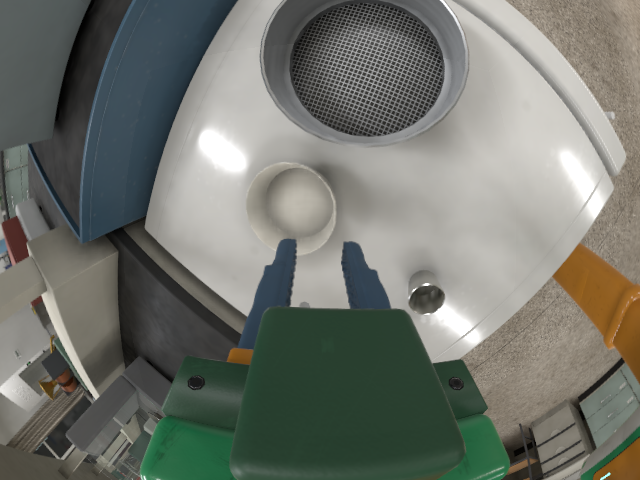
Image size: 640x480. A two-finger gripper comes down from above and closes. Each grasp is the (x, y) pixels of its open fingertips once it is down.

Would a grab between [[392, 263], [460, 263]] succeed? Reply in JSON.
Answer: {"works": false, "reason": "slips"}

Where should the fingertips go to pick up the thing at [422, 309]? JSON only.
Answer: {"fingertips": [[398, 292], [449, 279]]}

